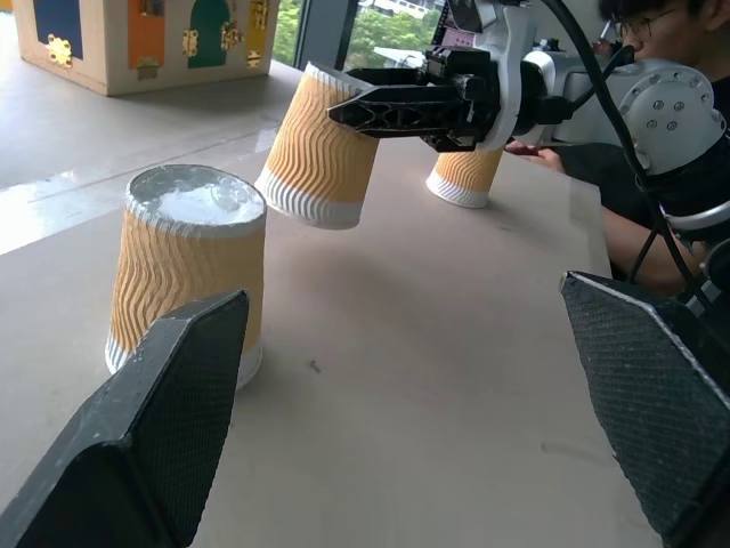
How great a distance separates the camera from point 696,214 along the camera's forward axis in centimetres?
32.8

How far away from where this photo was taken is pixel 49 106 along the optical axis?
1.297 feet

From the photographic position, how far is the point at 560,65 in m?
0.28

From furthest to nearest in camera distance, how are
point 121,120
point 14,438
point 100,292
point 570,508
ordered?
point 121,120 > point 100,292 > point 570,508 > point 14,438

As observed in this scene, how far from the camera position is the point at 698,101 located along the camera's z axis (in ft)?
0.96

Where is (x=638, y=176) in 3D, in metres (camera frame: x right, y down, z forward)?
(0.190, -0.070, 0.313)

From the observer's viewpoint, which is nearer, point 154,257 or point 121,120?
point 154,257

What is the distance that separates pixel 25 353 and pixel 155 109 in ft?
1.12

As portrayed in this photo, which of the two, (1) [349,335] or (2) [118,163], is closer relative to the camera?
(1) [349,335]

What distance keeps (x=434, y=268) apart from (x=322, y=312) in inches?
4.41

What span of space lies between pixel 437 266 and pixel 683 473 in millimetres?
287

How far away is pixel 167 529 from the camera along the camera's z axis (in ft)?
0.21

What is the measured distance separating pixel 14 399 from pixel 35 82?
15.59 inches

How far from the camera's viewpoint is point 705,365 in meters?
0.06

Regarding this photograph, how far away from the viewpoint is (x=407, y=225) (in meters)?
0.40

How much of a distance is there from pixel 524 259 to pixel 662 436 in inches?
13.66

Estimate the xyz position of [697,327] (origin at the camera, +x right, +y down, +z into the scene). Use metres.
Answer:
(0.049, 0.008, 0.067)

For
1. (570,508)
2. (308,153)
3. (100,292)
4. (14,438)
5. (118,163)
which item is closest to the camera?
(14,438)

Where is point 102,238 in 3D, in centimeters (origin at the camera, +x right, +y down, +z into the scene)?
(-15.9, -2.3, 26.9)

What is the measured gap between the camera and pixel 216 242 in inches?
6.52

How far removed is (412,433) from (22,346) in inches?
6.96

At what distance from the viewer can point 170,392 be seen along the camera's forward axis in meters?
0.07
